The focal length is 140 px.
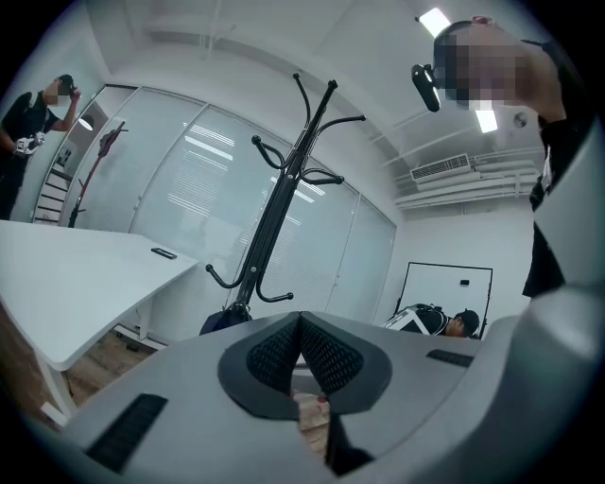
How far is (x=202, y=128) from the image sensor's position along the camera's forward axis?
0.970 metres

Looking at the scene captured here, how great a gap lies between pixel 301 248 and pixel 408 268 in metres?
1.638

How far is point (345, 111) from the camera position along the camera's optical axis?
153.3cm

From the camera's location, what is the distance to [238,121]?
109.7 cm

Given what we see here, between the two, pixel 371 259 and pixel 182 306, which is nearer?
pixel 182 306

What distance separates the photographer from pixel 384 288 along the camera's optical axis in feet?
6.863

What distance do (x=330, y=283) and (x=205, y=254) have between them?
1.292 meters

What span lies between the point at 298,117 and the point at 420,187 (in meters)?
1.924

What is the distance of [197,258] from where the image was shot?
100.9 cm

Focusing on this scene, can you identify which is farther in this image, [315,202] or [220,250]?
[315,202]

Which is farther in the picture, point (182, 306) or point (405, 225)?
point (405, 225)

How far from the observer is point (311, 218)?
145.5cm

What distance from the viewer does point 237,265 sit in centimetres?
116.3

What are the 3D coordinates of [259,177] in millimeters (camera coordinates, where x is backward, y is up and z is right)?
(-1224, 587, -392)

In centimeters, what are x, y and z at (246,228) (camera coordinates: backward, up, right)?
(-119.5, 10.9, -48.6)

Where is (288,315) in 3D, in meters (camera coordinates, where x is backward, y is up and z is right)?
(-0.098, -0.055, -0.010)

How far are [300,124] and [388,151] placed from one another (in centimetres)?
150.7

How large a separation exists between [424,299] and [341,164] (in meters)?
2.048

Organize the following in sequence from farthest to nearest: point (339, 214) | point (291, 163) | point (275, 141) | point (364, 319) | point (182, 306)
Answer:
point (364, 319), point (339, 214), point (275, 141), point (182, 306), point (291, 163)

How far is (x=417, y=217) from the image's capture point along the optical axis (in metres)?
2.137

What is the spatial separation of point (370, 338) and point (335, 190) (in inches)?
66.49

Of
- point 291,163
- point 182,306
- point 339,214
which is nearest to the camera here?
point 291,163

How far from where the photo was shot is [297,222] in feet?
4.556
